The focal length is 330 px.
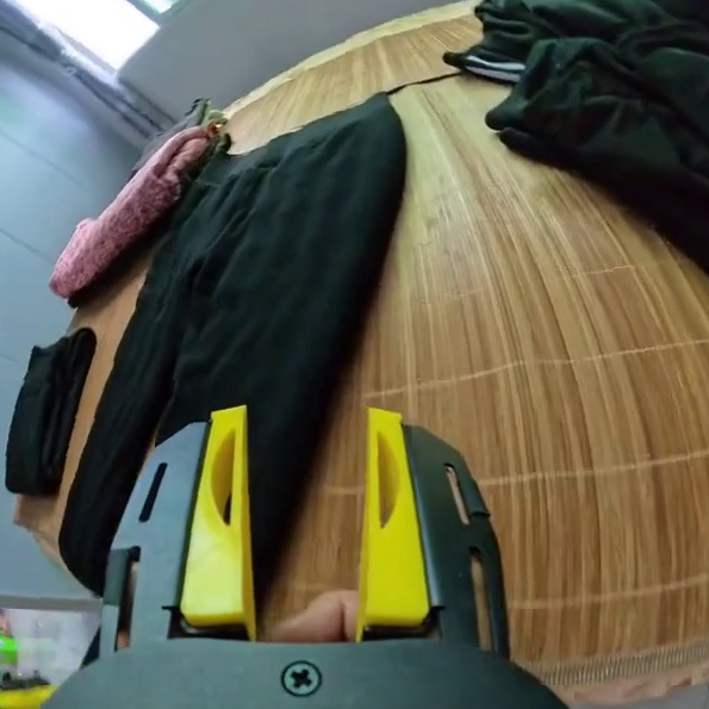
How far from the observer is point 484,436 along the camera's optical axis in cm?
18.9

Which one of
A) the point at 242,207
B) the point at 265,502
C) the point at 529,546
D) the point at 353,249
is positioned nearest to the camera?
the point at 529,546

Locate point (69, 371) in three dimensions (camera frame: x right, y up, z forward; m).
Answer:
(-0.607, -0.004, 0.552)

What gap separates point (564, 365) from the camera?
0.619 feet

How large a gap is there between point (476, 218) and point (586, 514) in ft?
0.806

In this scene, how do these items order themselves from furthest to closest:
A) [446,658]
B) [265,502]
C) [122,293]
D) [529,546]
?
[122,293]
[265,502]
[529,546]
[446,658]

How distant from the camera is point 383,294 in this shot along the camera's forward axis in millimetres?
283

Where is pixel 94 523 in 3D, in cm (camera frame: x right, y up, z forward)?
(-33.4, -20.3, 30.2)

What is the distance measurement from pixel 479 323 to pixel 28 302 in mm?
1845

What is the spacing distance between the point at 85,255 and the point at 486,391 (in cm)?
98.6

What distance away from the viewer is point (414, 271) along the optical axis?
28.3cm

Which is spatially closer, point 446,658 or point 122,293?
point 446,658

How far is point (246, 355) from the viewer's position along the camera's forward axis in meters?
0.292

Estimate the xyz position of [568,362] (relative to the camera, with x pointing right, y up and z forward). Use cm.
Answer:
(13.4, 0.1, 18.8)

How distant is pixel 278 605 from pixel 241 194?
0.517m

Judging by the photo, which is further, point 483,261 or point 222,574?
point 483,261

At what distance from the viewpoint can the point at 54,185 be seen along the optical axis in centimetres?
128.8

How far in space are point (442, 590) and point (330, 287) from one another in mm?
253

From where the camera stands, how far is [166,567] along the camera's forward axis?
53mm

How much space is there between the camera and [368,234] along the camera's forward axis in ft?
0.993

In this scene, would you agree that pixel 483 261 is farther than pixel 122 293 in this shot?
No

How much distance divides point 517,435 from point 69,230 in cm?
214.7

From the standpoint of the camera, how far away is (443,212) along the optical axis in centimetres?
30.3
